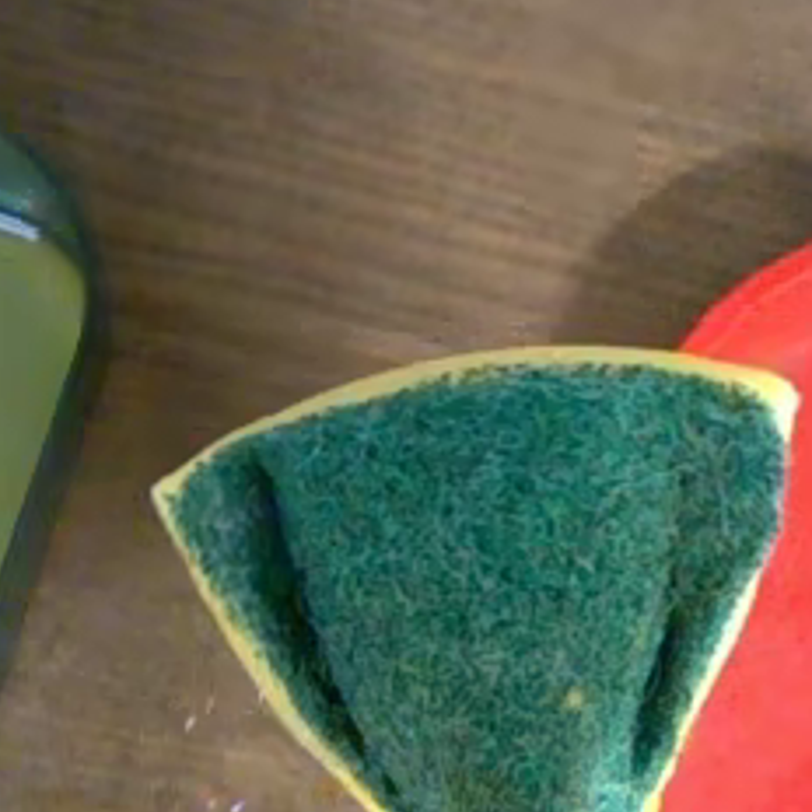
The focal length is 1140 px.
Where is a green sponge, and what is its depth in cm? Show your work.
Position in the image: (474, 540)
Edges: (422, 369), (665, 779)
Apparent size = sqrt((665 - 422)**2 + (779 - 369)**2) = 477 px
Actual size ~ 4.0 cm
Depth = focal length * actual size / apparent size = 1140 * 4.0 / 477 = 9.6 cm
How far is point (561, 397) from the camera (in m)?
0.09
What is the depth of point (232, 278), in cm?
19.3
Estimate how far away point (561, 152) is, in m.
0.20
